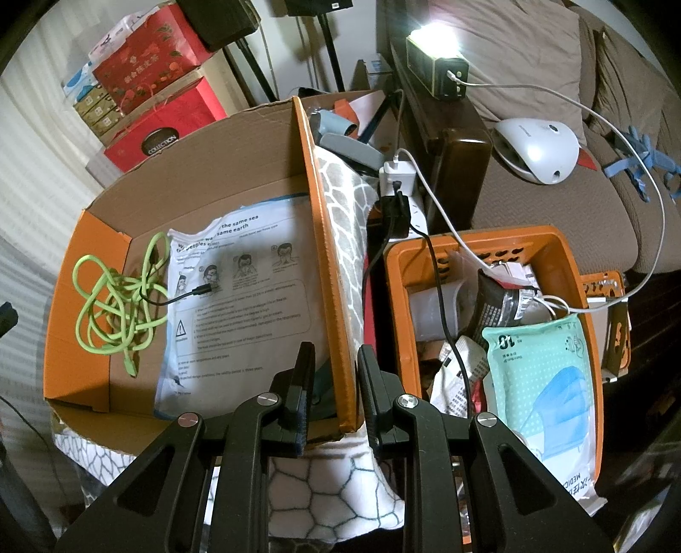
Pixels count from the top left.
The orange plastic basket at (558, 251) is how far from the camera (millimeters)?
approx. 238 millimeters
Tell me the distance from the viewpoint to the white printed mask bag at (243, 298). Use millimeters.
approx. 198 millimeters
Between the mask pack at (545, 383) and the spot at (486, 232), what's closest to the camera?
the mask pack at (545, 383)
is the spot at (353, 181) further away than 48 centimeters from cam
no
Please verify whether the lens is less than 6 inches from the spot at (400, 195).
no
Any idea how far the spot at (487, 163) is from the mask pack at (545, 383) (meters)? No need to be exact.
approx. 0.28 meters
